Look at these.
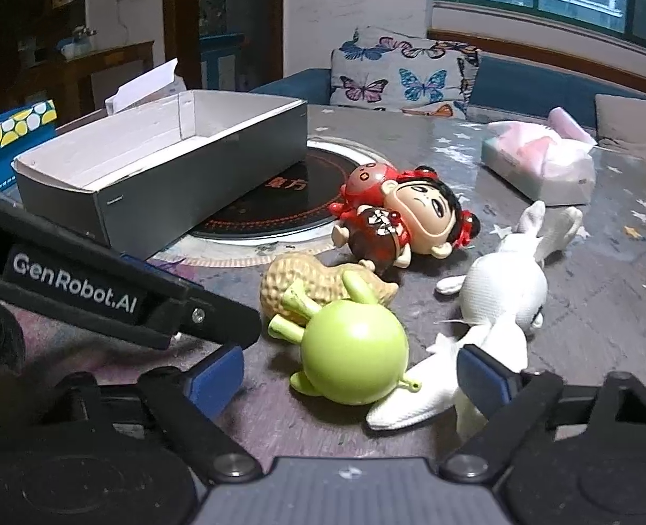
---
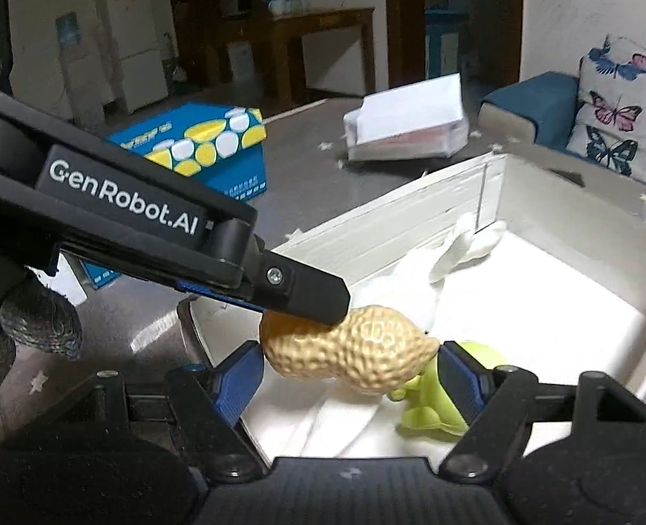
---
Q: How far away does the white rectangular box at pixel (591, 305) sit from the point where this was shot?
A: 25.4 cm.
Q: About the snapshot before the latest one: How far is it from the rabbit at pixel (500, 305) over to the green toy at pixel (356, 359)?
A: 8.4 cm.
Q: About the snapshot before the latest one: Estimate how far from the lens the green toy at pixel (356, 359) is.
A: 16.5 cm.
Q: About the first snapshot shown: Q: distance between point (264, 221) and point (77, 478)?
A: 31.3 cm.
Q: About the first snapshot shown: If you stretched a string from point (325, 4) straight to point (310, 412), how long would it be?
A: 223.7 cm.
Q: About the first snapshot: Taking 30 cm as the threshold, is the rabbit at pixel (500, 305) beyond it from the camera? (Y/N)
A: N.
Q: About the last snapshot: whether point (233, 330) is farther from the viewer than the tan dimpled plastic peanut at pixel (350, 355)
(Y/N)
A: Y.
